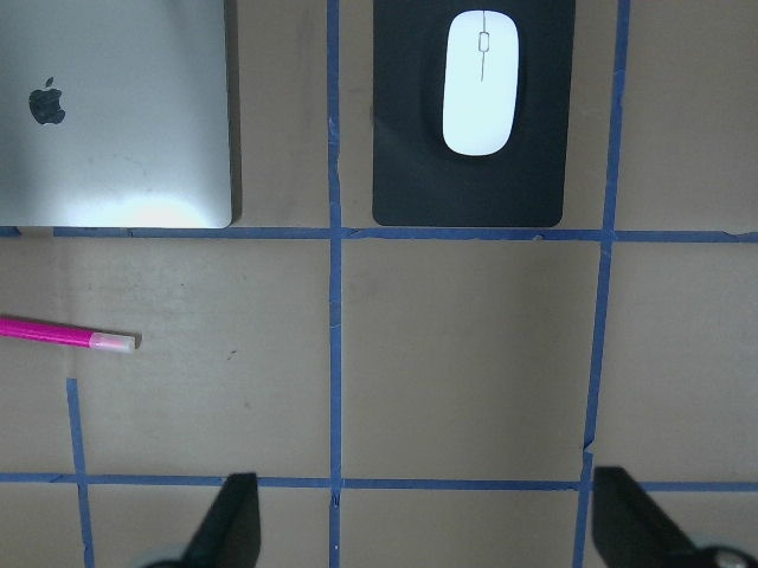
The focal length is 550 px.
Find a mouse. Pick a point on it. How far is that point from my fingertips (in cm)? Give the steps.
Where the fingertips would meet: pixel (421, 482), depth ≈ 16.0 cm
Mouse: pixel (481, 83), depth ≈ 44.3 cm
Ahead = object depth − fingertip depth = 44.3 − 16.0 = 28.3 cm
Right of the fingertips ≈ 6.9 cm
Down from the fingertips ≈ -21.9 cm
Distance = √(ahead² + right² + down²) = √(28.3² + 6.9² + (-21.9)²) = 36.4 cm
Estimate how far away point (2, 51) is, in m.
0.453
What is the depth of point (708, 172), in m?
0.474
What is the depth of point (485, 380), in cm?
50.9
